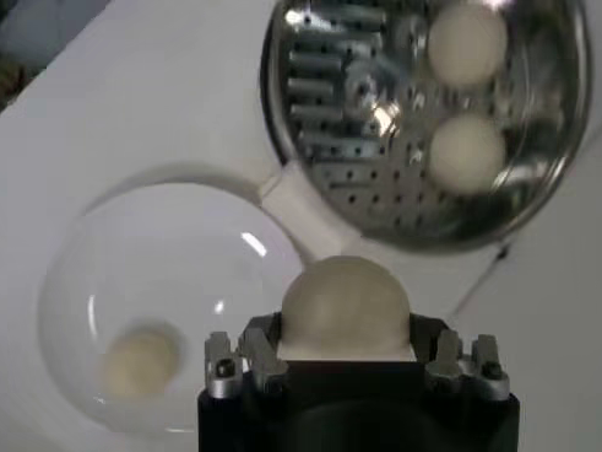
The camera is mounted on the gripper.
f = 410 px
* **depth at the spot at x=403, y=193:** 404 millimeters
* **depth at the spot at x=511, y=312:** 608 millimeters
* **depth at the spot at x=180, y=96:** 488 millimeters
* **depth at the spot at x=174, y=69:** 484 millimeters
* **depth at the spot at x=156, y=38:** 478 millimeters
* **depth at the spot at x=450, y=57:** 372 millimeters
